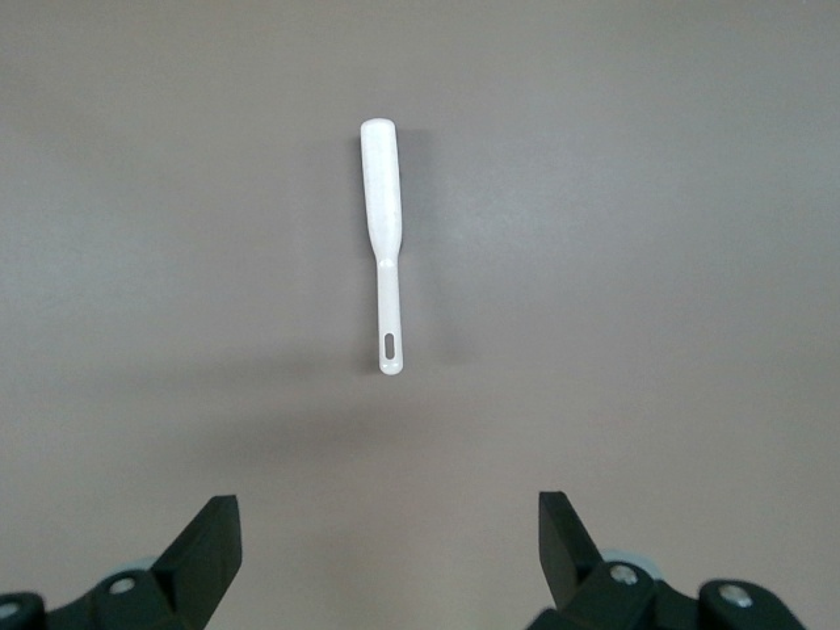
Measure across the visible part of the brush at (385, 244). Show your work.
Actual span ≈ 27.4 cm
Edges: (377, 118), (394, 375)
Span in the image = sqrt((394 - 377)^2 + (375 - 118)^2) = 258 px
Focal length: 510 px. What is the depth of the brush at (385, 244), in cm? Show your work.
Distance from the camera = focal length * actual span / span in the image = 510 * 27.4 / 258 = 54.2 cm
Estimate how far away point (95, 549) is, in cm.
64.0
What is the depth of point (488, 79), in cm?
58.7
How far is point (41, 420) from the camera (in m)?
0.623
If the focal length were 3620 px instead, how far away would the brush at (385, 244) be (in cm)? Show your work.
Distance from the camera = focal length * actual span / span in the image = 3620 * 27.4 / 258 = 384.4 cm
